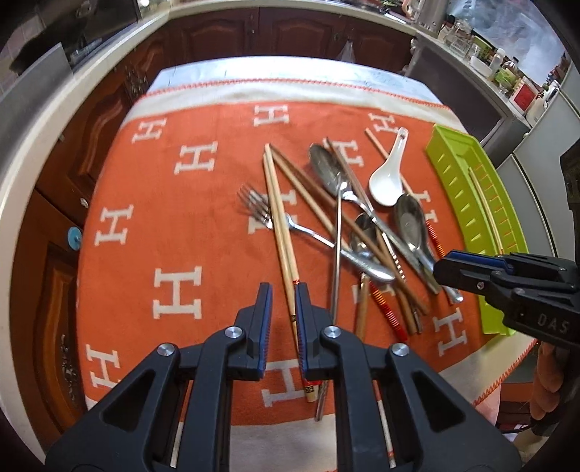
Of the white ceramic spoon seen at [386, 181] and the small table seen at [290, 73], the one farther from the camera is the small table.
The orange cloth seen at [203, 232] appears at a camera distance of 19.6 centimetres.
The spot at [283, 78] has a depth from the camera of 32.6 centimetres.
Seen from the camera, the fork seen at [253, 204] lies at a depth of 21.1 centimetres.
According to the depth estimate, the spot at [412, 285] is 18.9 centimetres from the camera.
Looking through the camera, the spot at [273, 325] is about 16.7 centimetres away.
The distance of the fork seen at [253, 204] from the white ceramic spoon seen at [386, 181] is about 14.9 centimetres.
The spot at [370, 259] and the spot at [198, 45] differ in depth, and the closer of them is the spot at [370, 259].
